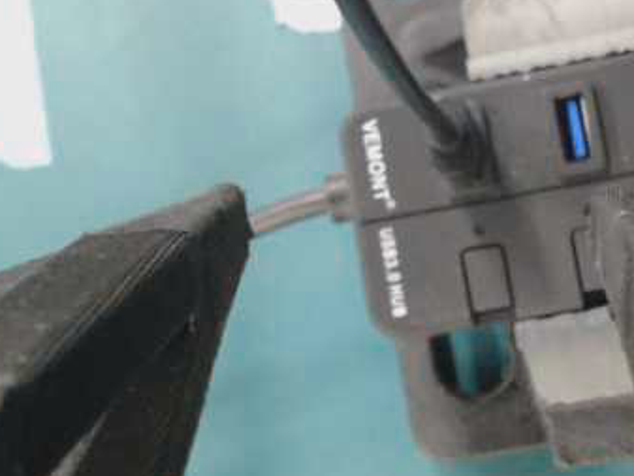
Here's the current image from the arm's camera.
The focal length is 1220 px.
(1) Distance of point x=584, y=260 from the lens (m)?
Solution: 0.220 meters
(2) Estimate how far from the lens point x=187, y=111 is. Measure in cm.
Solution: 29.9 centimeters
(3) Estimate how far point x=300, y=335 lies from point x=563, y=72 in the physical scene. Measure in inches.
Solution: 3.8 inches
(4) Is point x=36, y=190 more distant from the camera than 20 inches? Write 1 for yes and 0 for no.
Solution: 0
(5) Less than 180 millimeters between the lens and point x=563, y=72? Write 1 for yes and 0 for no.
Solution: 0
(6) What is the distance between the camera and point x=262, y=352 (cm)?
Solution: 29.1 centimeters
